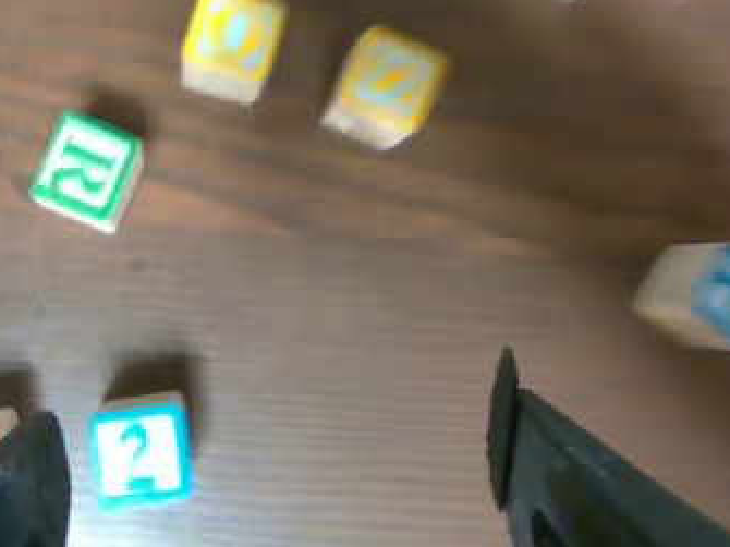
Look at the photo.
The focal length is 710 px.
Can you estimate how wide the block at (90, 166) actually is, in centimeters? 3 cm
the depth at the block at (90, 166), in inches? 9 in
